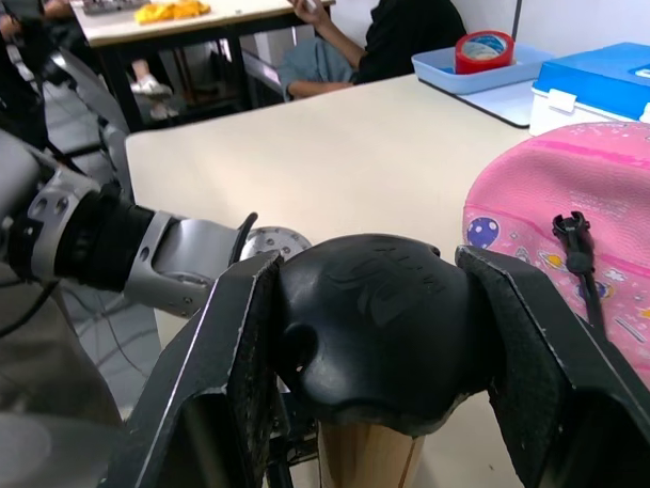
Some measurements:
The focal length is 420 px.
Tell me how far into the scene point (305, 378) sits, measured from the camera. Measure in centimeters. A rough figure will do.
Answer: 7
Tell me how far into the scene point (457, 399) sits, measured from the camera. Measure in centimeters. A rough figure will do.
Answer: 7
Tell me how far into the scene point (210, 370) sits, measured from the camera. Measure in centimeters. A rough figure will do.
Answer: 6
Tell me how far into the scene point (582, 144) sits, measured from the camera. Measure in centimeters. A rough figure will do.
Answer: 24
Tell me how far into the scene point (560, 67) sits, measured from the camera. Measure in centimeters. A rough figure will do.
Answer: 51
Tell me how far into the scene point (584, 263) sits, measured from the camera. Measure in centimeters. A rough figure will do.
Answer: 22
